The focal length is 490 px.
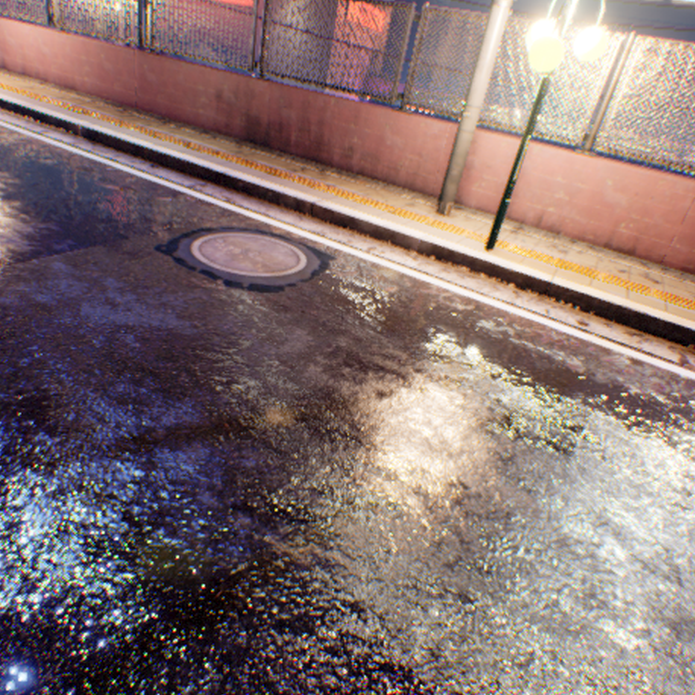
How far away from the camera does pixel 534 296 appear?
4807 millimetres

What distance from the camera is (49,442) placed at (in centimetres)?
212

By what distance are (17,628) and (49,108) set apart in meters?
8.74

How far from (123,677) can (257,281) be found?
2.95 m

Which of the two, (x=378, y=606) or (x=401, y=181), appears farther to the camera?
(x=401, y=181)

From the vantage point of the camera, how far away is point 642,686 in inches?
67.3

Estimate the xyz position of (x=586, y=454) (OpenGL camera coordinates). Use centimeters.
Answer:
(135, -60, -278)

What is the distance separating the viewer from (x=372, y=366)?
316 cm

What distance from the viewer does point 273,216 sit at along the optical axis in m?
5.57

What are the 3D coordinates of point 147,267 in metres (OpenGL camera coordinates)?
(-1.58, 0.64, -3.80)

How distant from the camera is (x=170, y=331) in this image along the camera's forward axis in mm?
3070

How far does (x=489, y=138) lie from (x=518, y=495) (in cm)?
529

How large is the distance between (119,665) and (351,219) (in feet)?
15.5

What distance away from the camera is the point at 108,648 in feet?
4.89

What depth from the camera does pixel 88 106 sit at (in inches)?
336

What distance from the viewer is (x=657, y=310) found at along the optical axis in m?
4.55

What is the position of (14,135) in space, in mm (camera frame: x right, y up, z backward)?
(-4651, 2969, -6636)

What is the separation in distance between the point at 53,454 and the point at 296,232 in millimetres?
3663

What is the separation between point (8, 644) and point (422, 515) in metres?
1.52

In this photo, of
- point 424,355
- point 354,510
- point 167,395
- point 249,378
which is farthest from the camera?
point 424,355

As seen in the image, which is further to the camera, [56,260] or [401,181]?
[401,181]

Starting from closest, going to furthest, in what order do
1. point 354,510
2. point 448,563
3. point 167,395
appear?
point 448,563 < point 354,510 < point 167,395

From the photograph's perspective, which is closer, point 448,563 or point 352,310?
point 448,563
